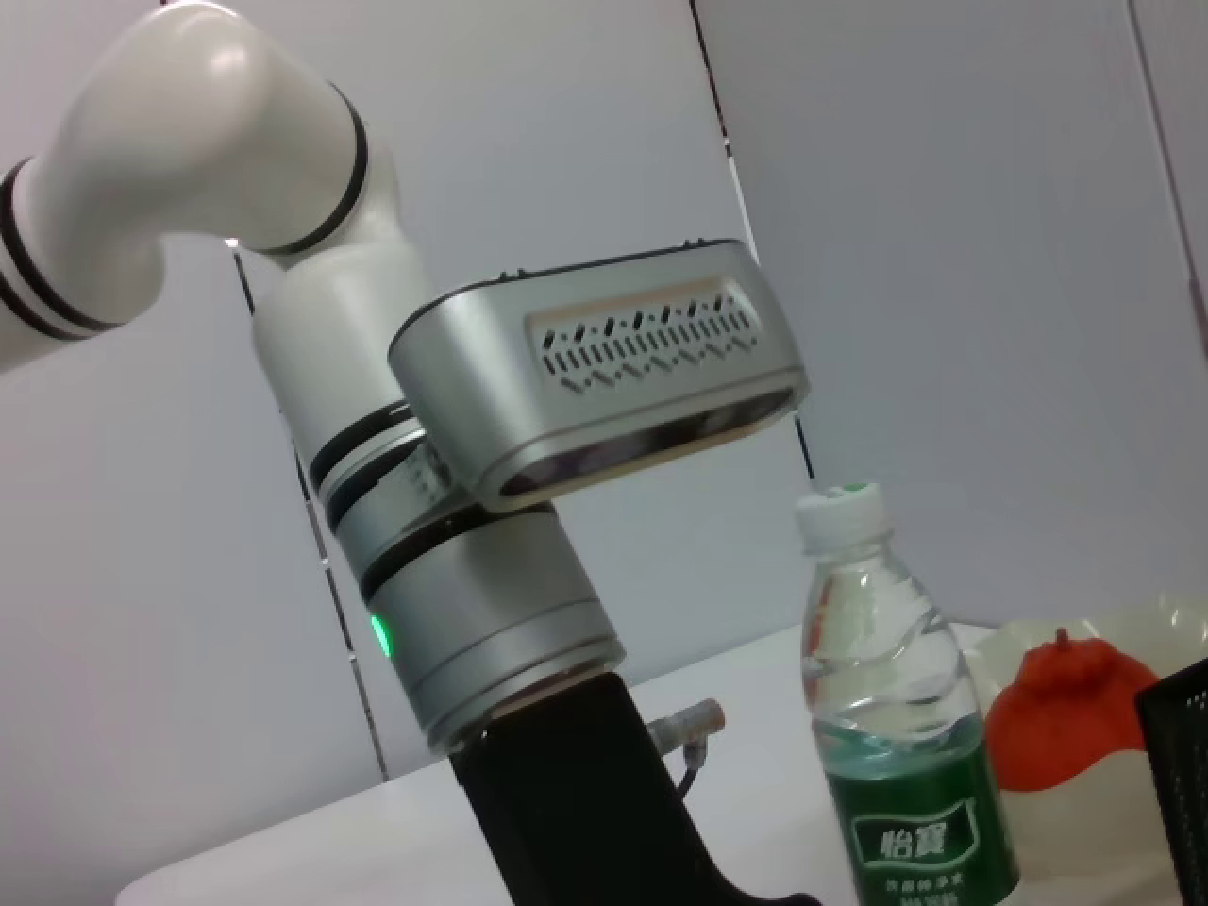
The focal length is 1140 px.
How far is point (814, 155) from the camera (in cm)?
85.5
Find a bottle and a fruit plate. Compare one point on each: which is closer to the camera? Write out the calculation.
Bottle: pixel (891, 699), depth ≈ 40.0 cm
Fruit plate: pixel (1091, 825), depth ≈ 44.8 cm
Depths: 40.0 < 44.8
Answer: bottle
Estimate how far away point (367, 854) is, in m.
0.708
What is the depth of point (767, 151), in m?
0.906
